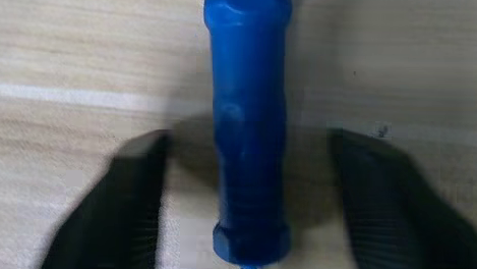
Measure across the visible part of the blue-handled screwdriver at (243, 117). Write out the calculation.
Real size ~ 1.6 cm
Edge pixels: (215, 117), (285, 117)
Apparent size = 285 - 215 = 70 px
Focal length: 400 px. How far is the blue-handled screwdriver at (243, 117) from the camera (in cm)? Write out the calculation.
Distance = focal length * real size / apparent size = 400 * 1.6 / 70 = 9.1 cm
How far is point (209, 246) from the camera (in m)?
0.103
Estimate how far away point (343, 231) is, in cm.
10.2
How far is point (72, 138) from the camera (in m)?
0.106
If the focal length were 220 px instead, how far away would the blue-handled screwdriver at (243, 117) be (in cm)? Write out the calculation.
Distance = focal length * real size / apparent size = 220 * 1.6 / 70 = 5.0 cm
